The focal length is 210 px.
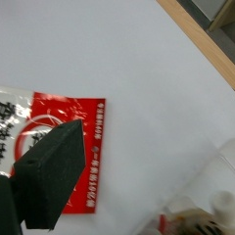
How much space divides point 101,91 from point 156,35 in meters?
0.18

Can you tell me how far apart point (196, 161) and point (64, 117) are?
0.21m

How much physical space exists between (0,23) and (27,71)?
100 millimetres

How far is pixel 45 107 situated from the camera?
310 millimetres

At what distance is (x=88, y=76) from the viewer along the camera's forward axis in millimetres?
349

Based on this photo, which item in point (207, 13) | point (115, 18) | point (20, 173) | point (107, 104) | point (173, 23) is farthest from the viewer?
point (207, 13)

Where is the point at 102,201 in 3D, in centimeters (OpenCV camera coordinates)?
(-1.8, 10.5, 27.1)

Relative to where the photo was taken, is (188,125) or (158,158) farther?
(188,125)

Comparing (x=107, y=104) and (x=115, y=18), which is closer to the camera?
(x=107, y=104)

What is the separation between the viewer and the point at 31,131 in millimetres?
291

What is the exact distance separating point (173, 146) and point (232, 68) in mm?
281

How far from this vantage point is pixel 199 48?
46.7 centimetres

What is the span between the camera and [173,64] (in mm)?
401

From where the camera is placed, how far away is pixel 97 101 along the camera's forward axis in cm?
32.0

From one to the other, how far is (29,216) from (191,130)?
0.31 m

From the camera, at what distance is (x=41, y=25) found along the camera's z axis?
1.234 ft

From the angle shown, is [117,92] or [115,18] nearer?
[117,92]

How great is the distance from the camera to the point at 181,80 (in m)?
0.39

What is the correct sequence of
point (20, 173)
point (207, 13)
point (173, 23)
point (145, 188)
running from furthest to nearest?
1. point (207, 13)
2. point (173, 23)
3. point (145, 188)
4. point (20, 173)

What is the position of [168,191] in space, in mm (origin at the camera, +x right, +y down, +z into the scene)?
(71, 104, 291)

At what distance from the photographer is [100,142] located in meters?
0.29

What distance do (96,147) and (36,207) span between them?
0.22 meters

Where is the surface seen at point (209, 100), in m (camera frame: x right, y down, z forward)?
(0.172, -0.032, 0.380)
